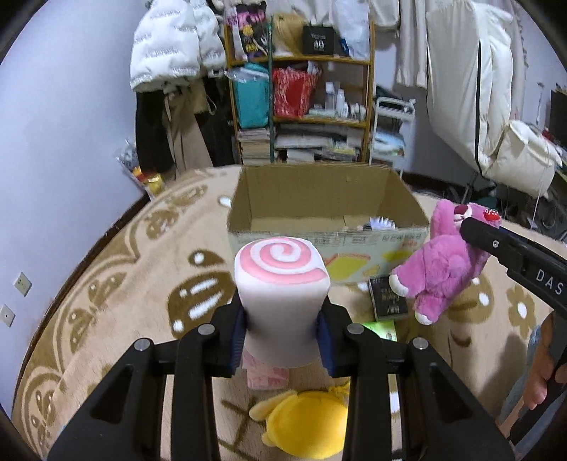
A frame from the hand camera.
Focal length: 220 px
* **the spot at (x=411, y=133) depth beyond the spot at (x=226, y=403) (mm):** 883
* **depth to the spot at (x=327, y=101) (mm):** 953
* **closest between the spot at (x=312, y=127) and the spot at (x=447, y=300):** spot at (x=447, y=300)
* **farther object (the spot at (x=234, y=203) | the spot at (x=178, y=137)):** spot at (x=178, y=137)
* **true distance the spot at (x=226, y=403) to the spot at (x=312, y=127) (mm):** 1149
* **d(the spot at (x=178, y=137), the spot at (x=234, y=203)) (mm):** 974
